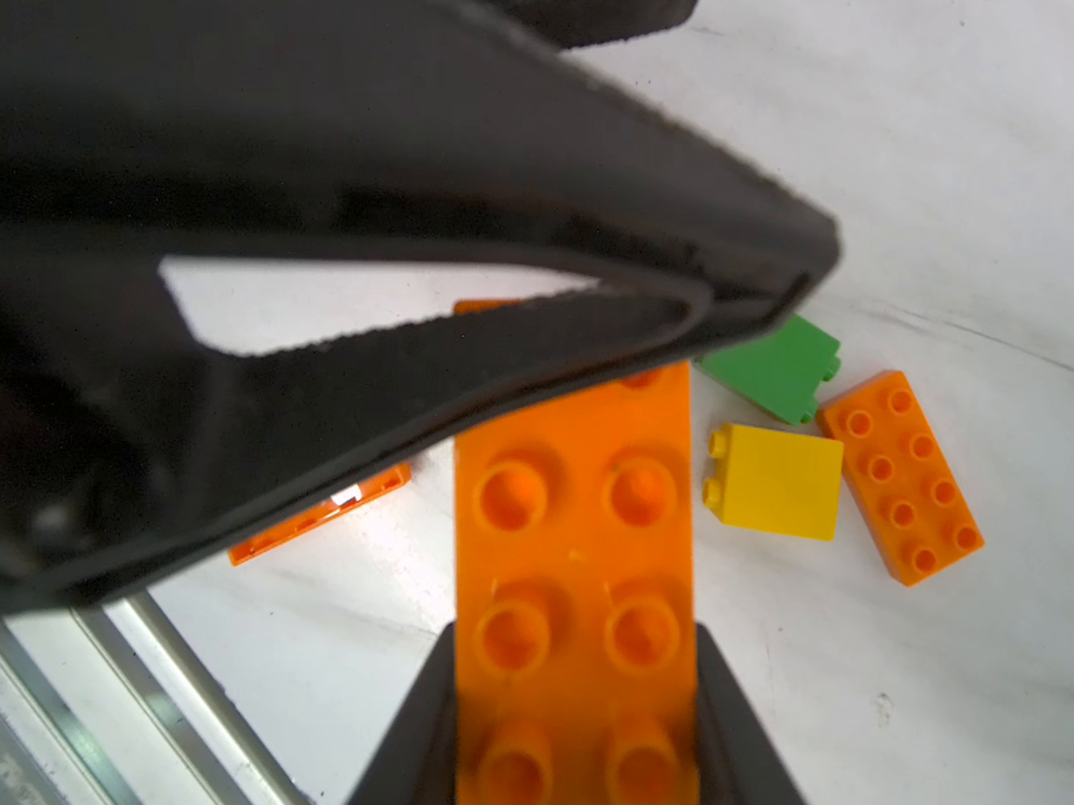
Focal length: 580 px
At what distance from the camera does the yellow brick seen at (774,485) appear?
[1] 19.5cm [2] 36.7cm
[1]
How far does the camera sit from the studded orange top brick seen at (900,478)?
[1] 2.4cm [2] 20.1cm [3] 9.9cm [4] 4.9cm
[2]
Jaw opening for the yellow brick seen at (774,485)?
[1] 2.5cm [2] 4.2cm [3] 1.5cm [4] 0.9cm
[2]
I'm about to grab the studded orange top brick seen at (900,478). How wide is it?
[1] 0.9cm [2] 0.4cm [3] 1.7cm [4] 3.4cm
[4]
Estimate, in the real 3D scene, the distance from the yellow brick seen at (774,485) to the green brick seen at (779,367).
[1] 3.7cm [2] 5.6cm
[1]
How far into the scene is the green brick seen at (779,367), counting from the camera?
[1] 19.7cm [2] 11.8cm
[1]
